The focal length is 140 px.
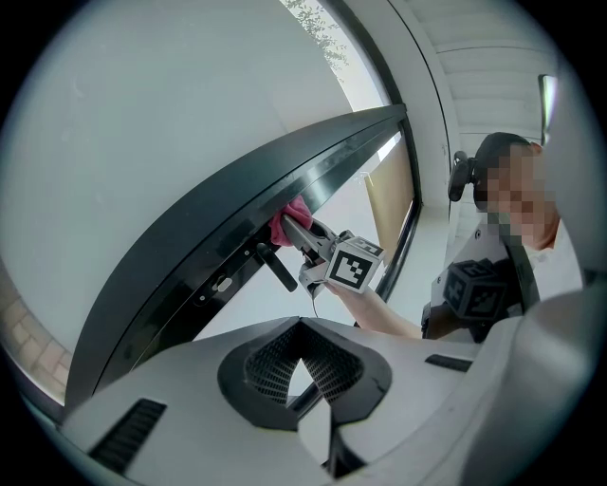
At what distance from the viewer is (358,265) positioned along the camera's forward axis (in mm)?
204

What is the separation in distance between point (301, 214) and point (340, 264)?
0.12 metres

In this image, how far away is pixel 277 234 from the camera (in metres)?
0.28

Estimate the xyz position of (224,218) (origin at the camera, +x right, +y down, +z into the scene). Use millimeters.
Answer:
(-118, -28, 198)

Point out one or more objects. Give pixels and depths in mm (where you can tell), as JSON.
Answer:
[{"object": "cloth", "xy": [292, 212], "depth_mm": 270}, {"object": "pale glass", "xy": [143, 143]}, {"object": "black lever handle", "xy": [275, 267]}]

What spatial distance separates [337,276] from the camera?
221 millimetres

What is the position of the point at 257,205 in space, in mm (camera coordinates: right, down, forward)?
(-75, -53, 226)

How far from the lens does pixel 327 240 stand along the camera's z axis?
0.27 metres

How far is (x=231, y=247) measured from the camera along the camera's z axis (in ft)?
0.69

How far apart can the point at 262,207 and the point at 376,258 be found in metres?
0.20

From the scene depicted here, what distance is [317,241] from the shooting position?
26.0 centimetres

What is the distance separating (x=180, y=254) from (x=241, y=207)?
0.375ft

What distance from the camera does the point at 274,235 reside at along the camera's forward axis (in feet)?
0.90

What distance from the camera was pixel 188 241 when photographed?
0.567ft
